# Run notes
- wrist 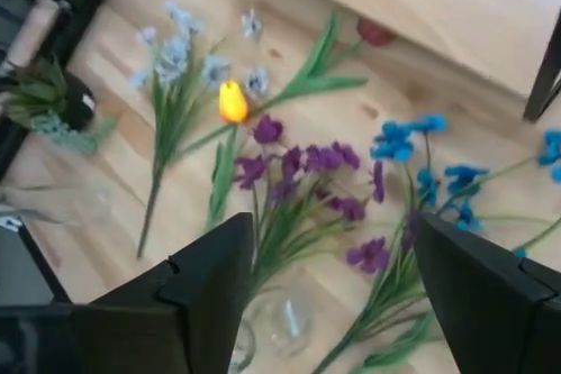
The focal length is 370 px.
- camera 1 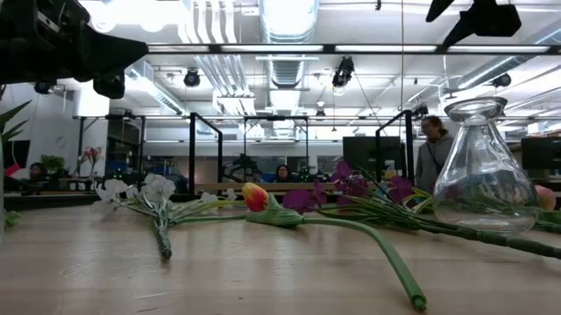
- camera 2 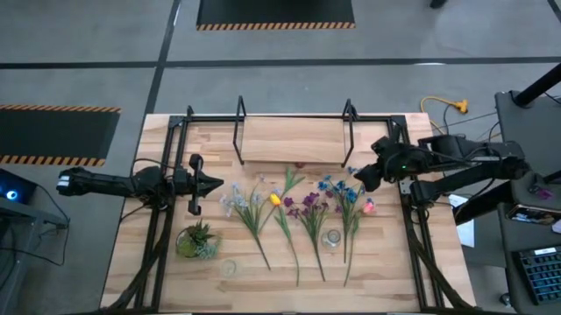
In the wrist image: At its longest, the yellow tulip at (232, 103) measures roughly 4.8 cm.
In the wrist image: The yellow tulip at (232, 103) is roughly 3.2 cm across.
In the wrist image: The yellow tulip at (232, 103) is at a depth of 40.7 cm.
